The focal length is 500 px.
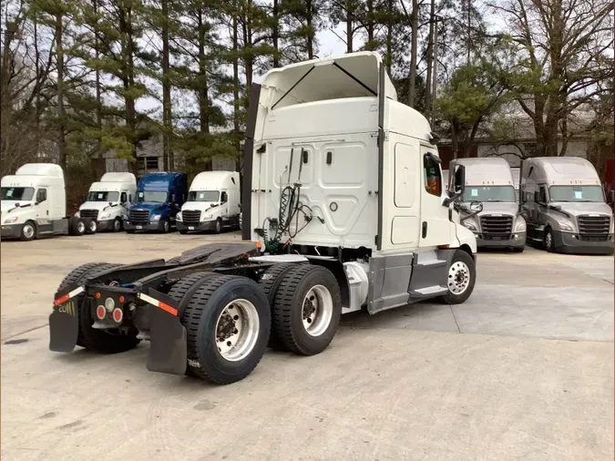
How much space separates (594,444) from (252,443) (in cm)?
237

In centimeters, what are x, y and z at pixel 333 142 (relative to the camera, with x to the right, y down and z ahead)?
(34, -118, 669)

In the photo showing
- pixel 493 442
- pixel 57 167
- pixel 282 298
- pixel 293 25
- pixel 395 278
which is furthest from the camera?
pixel 293 25

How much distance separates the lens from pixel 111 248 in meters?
17.5

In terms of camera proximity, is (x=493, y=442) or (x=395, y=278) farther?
(x=395, y=278)

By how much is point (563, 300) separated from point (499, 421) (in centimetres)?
552

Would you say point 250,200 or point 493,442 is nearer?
point 493,442

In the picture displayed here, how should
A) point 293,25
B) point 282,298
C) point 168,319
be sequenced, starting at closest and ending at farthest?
point 168,319 → point 282,298 → point 293,25

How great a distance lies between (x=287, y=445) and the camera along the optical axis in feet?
11.3

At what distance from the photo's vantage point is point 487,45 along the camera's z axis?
24.5 meters

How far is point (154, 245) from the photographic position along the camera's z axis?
18.7 m

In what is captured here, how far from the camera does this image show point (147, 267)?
16.8 ft

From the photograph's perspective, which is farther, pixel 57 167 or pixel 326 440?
pixel 57 167

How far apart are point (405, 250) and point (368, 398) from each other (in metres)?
2.91

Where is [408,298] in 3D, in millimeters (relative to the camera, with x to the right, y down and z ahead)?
(1378, 925, 6773)

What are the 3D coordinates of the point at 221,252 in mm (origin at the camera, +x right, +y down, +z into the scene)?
(-998, 260, 5793)

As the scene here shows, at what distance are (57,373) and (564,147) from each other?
25.1 meters

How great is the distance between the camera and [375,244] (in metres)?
6.31

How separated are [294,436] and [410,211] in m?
3.92

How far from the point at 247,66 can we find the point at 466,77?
11.2 m

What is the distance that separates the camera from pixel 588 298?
8656 mm

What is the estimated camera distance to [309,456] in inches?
130

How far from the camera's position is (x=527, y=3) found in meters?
21.5
